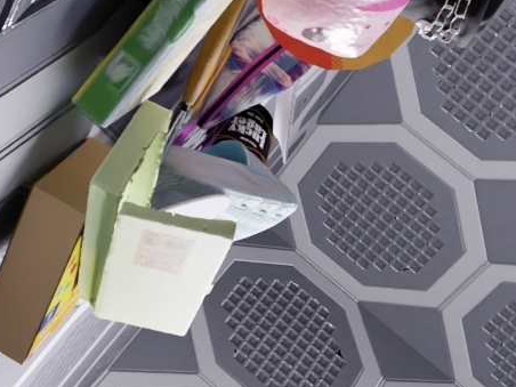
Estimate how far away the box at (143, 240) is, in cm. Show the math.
Edge pixels: (156, 103), (156, 331)
Actual span: about 14.4 cm
Span in the image = 331 - 103 = 228 px
Focal length: about 1050 px
Distance from the camera = focal length * actual span / span in the image = 1050 * 14.4 / 228 = 66.3 cm
